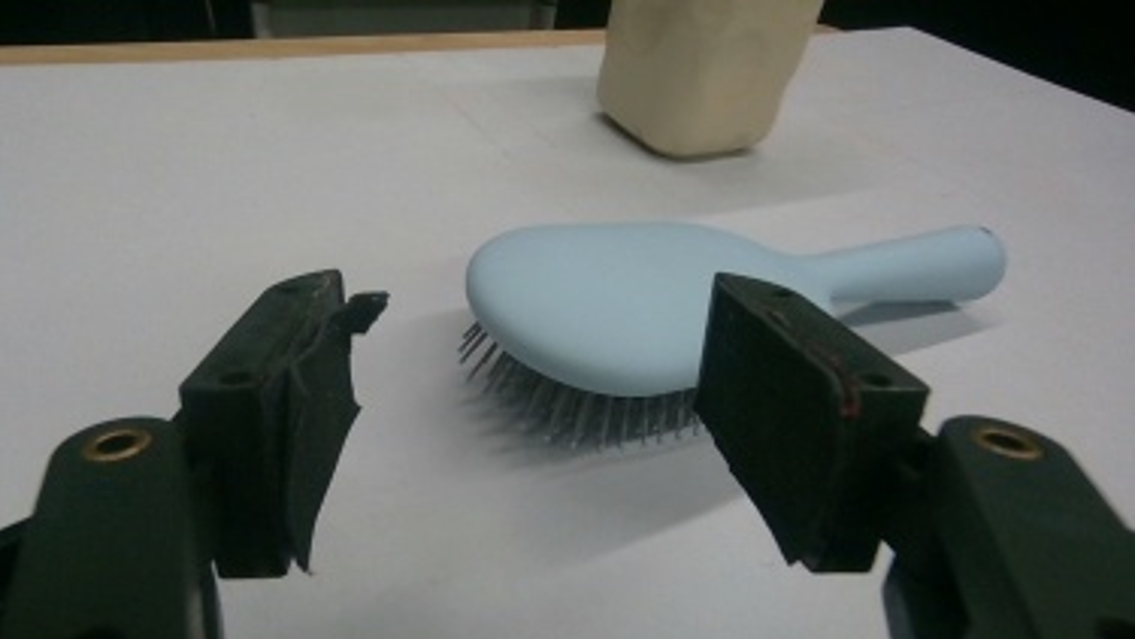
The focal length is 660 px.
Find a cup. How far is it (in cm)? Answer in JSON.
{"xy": [703, 71], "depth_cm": 31.2}
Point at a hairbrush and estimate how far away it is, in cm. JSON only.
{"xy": [606, 310], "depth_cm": 17.1}
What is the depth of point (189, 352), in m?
0.204
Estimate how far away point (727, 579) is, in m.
0.165
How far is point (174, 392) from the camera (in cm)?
19.0
